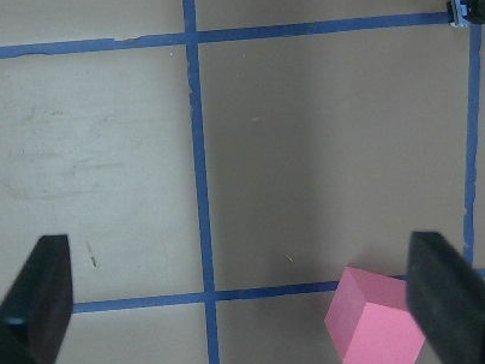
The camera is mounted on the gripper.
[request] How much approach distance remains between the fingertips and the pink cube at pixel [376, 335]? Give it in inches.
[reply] 10.6
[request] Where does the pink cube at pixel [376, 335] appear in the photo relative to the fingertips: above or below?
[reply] below
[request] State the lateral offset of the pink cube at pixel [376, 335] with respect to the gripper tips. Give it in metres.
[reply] 0.129 to the right
